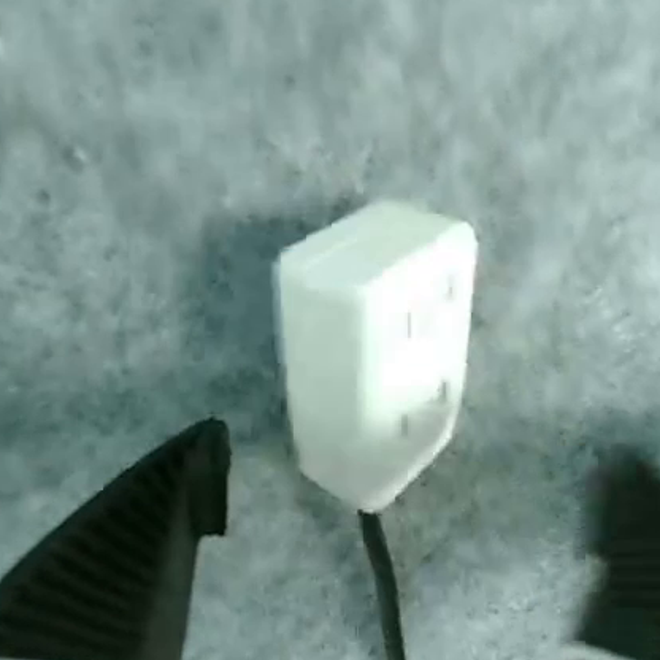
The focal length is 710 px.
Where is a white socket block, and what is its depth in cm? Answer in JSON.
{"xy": [373, 289], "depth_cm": 9.6}
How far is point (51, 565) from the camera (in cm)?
8.9
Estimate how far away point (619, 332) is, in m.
0.163
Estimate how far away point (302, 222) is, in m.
0.122
